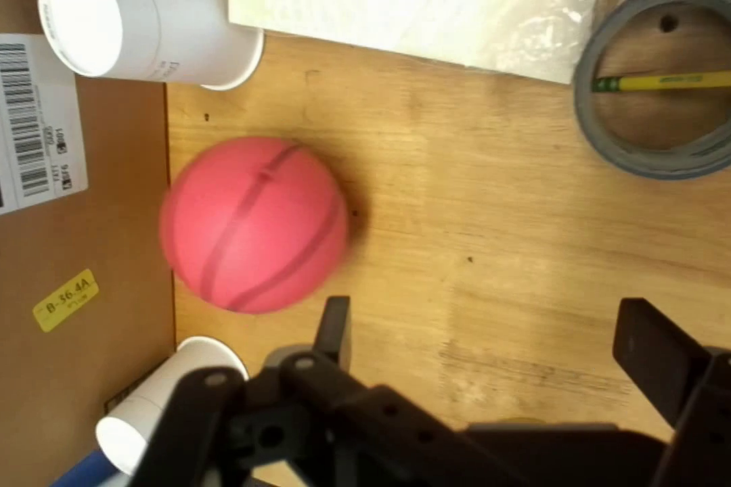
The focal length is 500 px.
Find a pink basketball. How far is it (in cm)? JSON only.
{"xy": [255, 207], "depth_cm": 28.1}
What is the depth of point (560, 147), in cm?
30.5
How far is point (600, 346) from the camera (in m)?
0.34
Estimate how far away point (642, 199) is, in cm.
29.8
